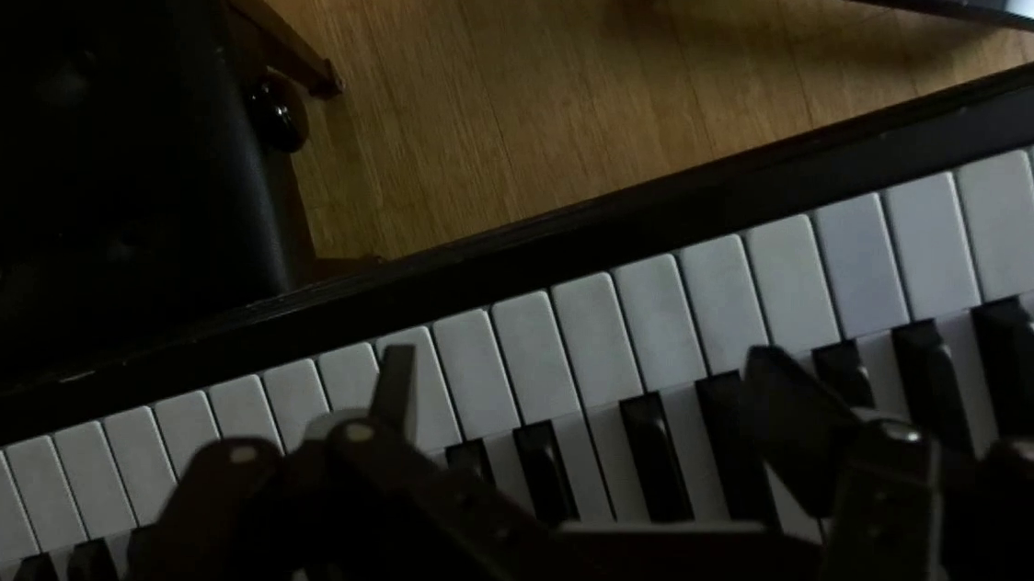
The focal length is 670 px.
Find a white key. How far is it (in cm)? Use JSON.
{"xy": [852, 224], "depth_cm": 23.5}
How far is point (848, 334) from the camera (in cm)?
23.9
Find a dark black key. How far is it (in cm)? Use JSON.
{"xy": [643, 415], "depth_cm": 24.4}
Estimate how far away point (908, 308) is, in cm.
23.6
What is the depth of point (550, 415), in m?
0.255
